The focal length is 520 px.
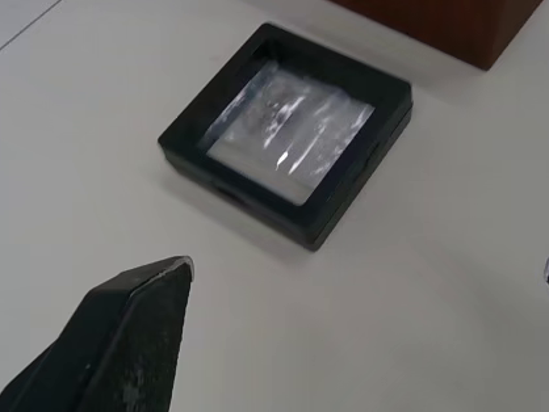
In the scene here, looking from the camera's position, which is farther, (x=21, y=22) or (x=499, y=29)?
(x=21, y=22)

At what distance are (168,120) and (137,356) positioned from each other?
0.173m

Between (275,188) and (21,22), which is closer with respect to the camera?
(275,188)

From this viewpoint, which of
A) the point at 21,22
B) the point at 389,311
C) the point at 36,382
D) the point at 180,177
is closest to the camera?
the point at 36,382

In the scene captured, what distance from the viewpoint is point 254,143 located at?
0.708 ft

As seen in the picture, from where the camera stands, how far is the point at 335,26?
0.236 meters

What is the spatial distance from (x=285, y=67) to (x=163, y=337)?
0.159 m

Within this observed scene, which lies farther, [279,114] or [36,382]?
[279,114]

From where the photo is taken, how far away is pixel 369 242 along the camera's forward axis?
0.187 m

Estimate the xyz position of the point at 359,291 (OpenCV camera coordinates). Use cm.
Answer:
(2.9, 3.0, 17.7)

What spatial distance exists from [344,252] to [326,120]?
0.192 ft

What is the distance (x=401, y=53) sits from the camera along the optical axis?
22.3cm

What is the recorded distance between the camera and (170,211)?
0.212m

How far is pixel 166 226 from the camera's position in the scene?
0.208m

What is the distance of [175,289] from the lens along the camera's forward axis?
0.093 metres

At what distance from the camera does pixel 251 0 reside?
9.99 inches

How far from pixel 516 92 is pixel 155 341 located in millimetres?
180

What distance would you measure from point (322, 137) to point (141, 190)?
0.077 metres

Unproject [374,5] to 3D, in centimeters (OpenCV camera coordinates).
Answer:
(4.4, -8.7, 22.4)

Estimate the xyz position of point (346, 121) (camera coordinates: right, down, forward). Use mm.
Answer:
(29, -34, 210)

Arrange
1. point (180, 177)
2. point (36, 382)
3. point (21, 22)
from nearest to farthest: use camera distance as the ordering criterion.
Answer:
point (36, 382) → point (180, 177) → point (21, 22)

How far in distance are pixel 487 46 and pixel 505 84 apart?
0.018 m

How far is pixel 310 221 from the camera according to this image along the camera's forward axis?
0.591 ft
